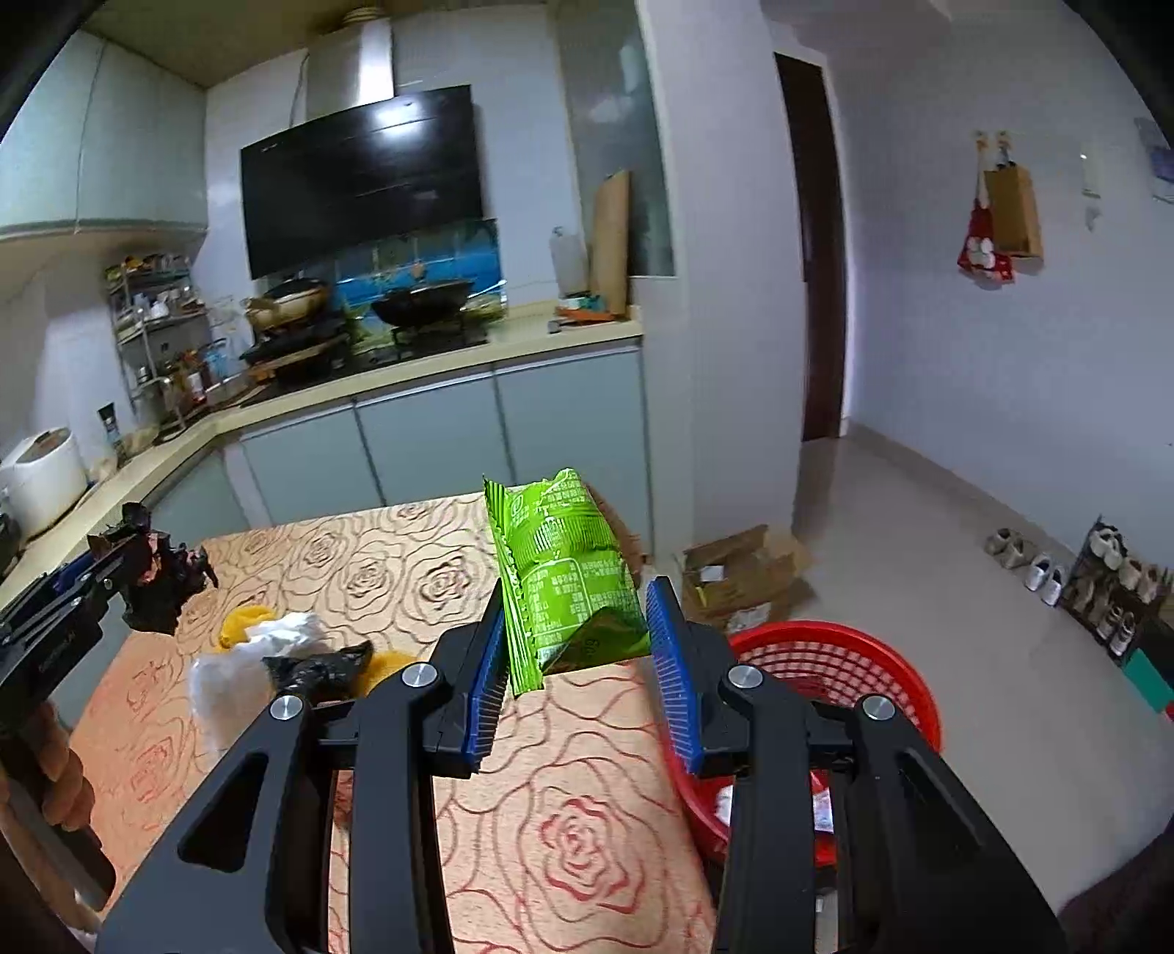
[request] After a top-bottom mirror of this image, would the part of the red basket at 837,664 sit in the right or left half?
[reply] right
[request] To push the white bag at 230,687 off the farther of the photo's left and right edges, which side of it do I poke, right or left?
[reply] left
